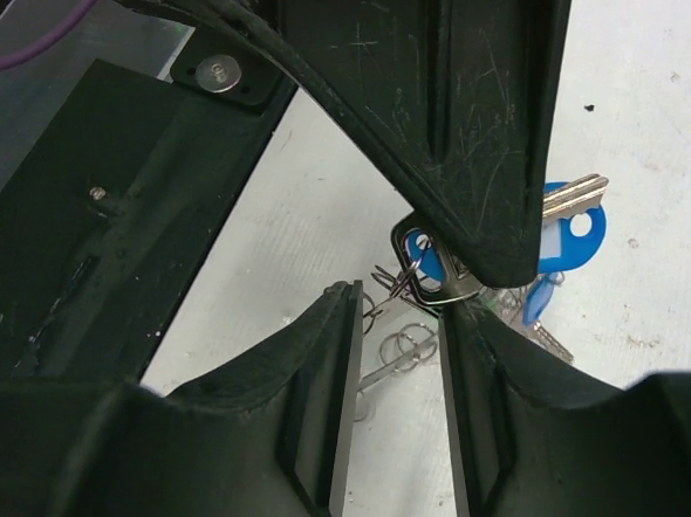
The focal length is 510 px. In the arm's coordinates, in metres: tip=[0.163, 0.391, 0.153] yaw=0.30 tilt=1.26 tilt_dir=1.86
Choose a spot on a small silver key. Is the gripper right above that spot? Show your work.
Small silver key: at (576, 198)
Spot straight below the gripper: (399, 297)
Error right in the image ~ 0.041 m
Error up in the image ~ 0.014 m
Image right, in the arm's axes = (cos(yaw), sin(yaw)) = (cos(0.30), sin(0.30)) = (0.955, 0.296)
Image up, in the arm's axes = (-sin(yaw), cos(yaw)) = (-0.296, 0.955)
Move = error right * image right + error up * image up = 0.041 * (0.955, 0.296) + 0.014 * (-0.296, 0.955) = (0.035, 0.026) m
Target = tip + move = (0.163, 0.391) + (0.035, 0.026) = (0.198, 0.417) m
Length of the move = sqrt(0.035**2 + 0.026**2) = 0.044 m
Lined up (within 0.02 m)? 0.044 >= 0.02, so no
